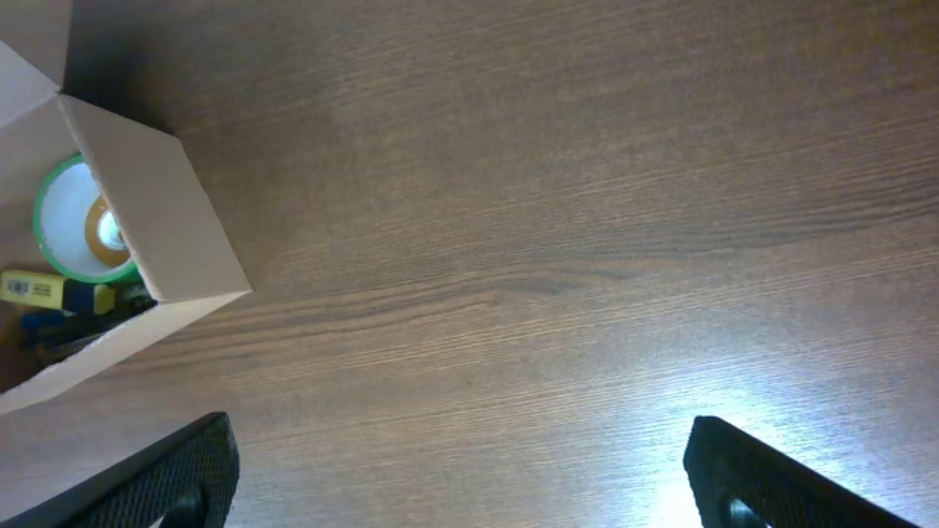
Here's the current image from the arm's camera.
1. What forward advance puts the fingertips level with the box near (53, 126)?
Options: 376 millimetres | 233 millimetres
233 millimetres
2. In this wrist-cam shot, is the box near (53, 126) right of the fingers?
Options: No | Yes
No
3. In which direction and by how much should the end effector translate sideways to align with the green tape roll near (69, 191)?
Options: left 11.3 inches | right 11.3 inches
left 11.3 inches
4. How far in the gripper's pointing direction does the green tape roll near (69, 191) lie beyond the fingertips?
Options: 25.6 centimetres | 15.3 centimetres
25.6 centimetres
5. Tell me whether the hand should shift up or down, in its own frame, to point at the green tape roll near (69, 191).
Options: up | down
down
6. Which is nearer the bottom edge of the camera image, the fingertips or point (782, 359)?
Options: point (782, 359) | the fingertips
the fingertips
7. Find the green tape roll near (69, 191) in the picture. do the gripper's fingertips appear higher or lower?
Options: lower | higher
lower
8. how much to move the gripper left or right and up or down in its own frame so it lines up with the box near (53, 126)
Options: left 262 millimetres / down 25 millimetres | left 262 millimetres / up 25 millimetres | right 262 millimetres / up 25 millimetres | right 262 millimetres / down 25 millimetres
left 262 millimetres / up 25 millimetres
